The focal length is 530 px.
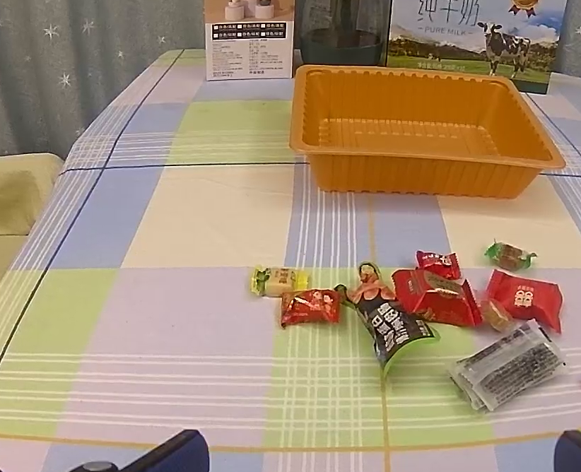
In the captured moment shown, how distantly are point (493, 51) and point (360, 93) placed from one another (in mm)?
274

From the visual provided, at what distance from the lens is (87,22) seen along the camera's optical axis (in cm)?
96.4

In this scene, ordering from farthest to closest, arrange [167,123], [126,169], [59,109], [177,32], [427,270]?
[59,109] > [177,32] > [167,123] > [126,169] > [427,270]

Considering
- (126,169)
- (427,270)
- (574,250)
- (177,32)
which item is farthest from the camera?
(177,32)

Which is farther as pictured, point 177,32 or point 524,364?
point 177,32

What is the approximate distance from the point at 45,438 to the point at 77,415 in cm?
2.9

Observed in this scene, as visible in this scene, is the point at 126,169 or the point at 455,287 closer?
the point at 455,287

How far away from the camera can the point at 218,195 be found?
53.5 cm

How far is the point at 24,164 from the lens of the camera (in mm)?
993

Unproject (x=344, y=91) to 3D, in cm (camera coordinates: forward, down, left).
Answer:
(63.4, -17.9, -6.2)

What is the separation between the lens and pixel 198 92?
75.3 cm

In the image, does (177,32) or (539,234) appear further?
(177,32)

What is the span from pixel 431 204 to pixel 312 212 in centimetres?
12.0

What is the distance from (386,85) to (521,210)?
0.762 ft

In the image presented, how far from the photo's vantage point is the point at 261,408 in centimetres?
33.3

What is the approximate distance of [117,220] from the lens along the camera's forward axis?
50.6cm

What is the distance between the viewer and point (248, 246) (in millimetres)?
467

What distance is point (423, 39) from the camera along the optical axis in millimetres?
744

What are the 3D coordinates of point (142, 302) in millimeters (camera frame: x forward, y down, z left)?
(415, 51, 121)

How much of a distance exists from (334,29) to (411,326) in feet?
1.80

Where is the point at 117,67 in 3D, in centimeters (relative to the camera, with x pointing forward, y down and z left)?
(102.5, -35.5, 36.7)

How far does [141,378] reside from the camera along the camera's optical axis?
1.162 ft

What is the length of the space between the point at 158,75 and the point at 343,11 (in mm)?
314
